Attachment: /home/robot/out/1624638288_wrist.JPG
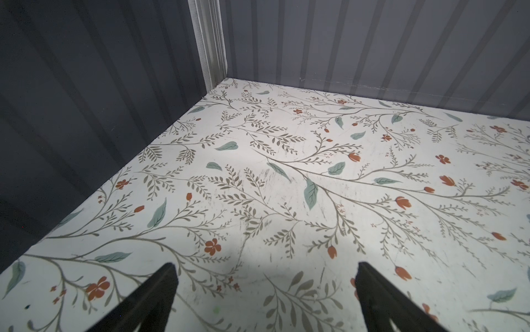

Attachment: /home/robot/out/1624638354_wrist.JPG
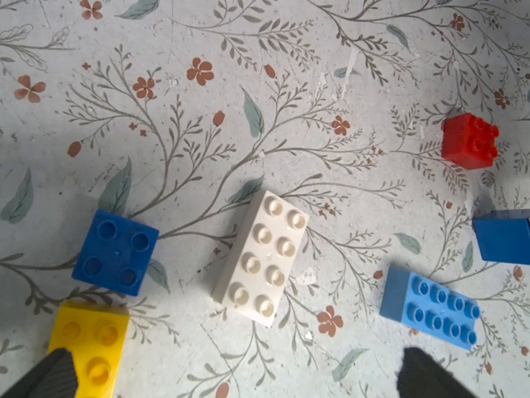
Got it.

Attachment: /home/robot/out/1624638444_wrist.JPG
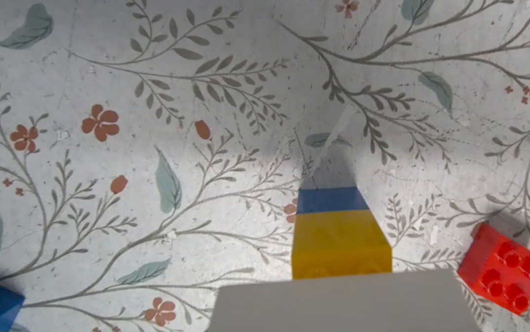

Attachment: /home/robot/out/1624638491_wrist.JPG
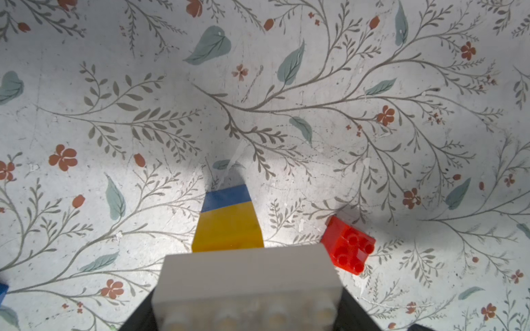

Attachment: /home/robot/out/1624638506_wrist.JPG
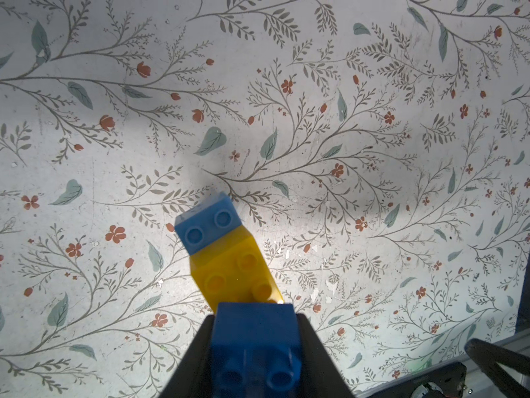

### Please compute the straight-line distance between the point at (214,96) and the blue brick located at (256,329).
19.4 cm

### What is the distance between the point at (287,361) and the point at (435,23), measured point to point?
38.1 cm

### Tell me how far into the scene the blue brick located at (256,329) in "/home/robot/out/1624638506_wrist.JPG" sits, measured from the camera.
7.7 cm

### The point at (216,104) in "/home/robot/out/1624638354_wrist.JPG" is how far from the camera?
20.4 cm

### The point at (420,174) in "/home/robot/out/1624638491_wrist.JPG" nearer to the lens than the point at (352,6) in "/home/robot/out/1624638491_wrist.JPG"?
nope

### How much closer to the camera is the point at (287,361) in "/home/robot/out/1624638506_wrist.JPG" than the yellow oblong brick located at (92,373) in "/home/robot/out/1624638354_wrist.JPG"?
7.6 cm

